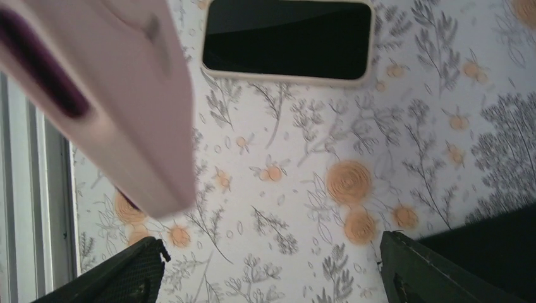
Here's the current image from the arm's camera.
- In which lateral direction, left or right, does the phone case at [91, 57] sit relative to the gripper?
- My answer: left.
